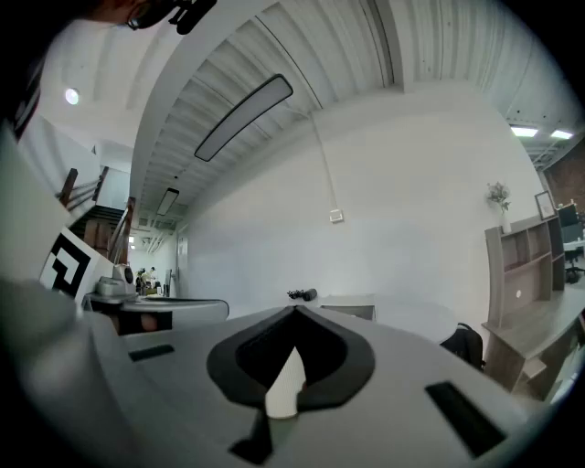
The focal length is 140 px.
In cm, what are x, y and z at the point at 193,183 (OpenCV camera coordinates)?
(-187.1, -97.5, 214.8)

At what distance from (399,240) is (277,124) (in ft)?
5.588

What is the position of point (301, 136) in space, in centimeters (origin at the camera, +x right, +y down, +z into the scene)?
(7.6, -103.2, 125.8)

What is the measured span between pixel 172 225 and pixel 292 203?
4.143 metres

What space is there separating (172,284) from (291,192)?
13.852 ft

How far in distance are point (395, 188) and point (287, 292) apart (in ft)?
3.690

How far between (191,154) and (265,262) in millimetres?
1841

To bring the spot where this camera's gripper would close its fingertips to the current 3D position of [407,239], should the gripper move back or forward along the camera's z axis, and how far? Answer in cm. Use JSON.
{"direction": "forward", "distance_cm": 61.2}

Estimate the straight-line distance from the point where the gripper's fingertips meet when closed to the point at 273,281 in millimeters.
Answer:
1189

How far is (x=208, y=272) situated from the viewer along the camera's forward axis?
190.9cm

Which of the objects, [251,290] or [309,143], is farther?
[251,290]

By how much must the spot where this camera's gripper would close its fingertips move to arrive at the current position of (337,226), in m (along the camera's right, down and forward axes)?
(0.326, -0.121, 0.868)

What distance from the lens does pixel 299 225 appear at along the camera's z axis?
3.762 ft

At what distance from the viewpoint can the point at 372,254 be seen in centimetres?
82.6

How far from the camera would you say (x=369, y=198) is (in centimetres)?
87.1

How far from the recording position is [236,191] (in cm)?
173.0

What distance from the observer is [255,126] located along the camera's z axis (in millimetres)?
1341

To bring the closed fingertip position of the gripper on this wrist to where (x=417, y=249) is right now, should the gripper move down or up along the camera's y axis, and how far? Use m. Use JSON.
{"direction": "down", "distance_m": 0.035}

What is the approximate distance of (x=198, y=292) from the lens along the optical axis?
2080 mm

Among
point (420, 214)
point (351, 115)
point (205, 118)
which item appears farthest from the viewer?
point (205, 118)

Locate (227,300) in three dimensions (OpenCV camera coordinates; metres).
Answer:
(-0.862, 0.837, 1.588)

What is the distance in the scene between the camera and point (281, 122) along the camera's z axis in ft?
4.399

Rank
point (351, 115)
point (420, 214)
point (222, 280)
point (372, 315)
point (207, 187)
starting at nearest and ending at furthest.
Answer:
1. point (372, 315)
2. point (420, 214)
3. point (351, 115)
4. point (222, 280)
5. point (207, 187)

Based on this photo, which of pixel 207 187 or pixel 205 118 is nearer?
pixel 205 118

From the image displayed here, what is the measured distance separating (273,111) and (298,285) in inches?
69.62

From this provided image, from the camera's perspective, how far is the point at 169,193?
1744mm

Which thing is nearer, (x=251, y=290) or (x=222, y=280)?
(x=251, y=290)
